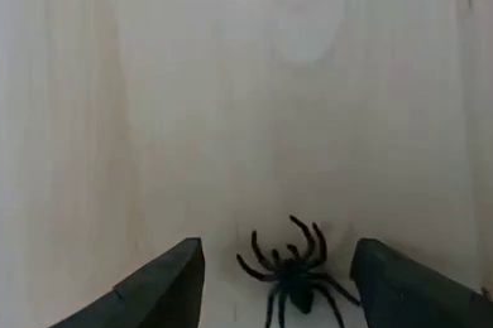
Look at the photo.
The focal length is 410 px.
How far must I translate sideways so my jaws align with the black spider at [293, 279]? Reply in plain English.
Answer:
Best guess: 0.2 cm to the right.
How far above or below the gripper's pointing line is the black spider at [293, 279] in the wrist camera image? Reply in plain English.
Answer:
You need 0.6 cm down.
